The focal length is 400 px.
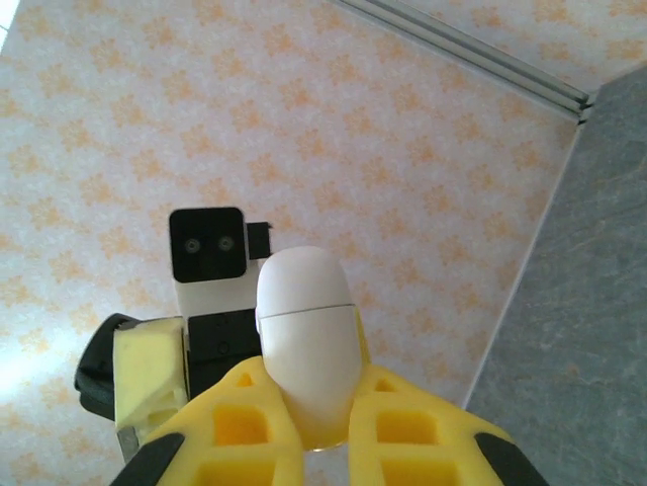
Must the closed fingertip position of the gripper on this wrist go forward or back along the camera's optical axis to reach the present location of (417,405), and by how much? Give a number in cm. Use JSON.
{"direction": "back", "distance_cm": 2.1}

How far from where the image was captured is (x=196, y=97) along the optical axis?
0.673m

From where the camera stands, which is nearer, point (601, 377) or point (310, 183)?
point (601, 377)

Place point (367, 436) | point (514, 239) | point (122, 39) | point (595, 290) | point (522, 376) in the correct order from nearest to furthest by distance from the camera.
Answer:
1. point (367, 436)
2. point (595, 290)
3. point (522, 376)
4. point (122, 39)
5. point (514, 239)

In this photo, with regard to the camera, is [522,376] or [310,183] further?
[310,183]

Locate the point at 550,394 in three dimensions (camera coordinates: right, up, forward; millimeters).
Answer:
(281, -195, 494)

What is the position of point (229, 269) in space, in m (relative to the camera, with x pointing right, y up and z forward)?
(-0.055, -0.017, 0.221)

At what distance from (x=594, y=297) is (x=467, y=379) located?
0.328m

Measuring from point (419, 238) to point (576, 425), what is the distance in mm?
370

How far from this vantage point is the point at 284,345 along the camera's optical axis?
0.081m

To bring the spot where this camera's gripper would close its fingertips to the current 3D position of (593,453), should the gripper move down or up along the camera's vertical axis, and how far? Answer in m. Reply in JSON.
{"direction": "down", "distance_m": 0.188}

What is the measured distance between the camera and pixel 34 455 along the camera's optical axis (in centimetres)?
69.1

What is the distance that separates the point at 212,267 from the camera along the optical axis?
0.716 feet

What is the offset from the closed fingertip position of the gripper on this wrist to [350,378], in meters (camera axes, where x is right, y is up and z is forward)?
(0.004, 0.007, -0.012)

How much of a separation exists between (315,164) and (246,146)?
125 millimetres

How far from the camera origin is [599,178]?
559 millimetres

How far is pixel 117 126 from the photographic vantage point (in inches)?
26.17

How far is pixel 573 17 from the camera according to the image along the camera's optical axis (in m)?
0.547

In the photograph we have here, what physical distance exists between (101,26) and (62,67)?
94 millimetres

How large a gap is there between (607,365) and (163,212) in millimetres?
668

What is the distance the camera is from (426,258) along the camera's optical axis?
0.725 m

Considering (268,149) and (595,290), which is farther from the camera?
(268,149)

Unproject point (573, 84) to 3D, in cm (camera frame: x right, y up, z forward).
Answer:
(43.2, 27.2, 68.7)

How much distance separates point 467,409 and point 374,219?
0.355 metres

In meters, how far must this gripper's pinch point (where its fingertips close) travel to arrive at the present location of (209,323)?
0.130

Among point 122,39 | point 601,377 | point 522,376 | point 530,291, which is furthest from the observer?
point 122,39

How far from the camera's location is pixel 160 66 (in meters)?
0.664
